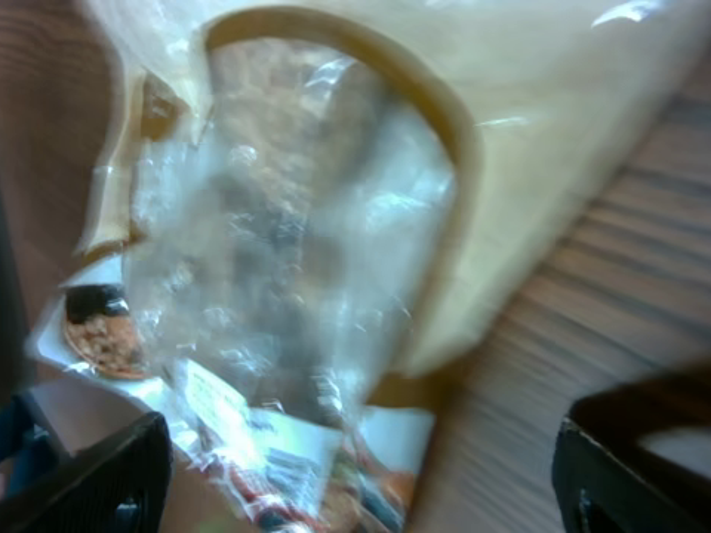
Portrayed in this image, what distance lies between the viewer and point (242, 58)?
11.6cm

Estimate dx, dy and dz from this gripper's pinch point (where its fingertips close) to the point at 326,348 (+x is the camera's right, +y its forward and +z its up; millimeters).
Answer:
(-8, 28, 14)

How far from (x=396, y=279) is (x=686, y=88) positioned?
0.063 meters

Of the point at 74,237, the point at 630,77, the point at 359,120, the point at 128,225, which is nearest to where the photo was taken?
the point at 630,77

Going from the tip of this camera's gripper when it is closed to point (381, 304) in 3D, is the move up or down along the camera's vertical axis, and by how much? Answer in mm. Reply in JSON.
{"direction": "up", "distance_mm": 26}

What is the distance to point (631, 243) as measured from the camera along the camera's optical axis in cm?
8.3

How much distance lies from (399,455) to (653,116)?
9.6cm

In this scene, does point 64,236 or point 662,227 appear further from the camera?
point 64,236

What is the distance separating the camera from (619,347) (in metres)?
0.089

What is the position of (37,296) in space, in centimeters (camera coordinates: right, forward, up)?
(-24.3, 36.9, -2.3)

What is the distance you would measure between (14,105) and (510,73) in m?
0.324

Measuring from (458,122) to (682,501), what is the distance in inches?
2.80

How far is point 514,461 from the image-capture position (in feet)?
0.365

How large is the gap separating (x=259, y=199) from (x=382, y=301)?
0.041 meters

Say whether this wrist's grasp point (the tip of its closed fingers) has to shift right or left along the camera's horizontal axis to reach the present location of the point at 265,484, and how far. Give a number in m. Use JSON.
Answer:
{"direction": "left", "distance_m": 0.029}

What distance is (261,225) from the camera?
0.123 m

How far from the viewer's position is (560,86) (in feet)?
0.277

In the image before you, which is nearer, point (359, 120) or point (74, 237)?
point (359, 120)

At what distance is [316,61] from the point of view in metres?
0.104

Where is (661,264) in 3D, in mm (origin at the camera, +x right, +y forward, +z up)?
(52, 81, 0)

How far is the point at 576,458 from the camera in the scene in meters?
0.085

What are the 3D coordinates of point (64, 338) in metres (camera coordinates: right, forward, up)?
(-0.107, 0.177, -0.026)

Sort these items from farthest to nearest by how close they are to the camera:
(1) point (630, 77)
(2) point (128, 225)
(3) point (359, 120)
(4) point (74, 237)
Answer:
(4) point (74, 237) > (2) point (128, 225) > (3) point (359, 120) > (1) point (630, 77)

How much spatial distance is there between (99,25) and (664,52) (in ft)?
0.677

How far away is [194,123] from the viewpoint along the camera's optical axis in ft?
0.438

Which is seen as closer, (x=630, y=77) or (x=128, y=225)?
(x=630, y=77)

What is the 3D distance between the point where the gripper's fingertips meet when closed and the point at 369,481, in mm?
44
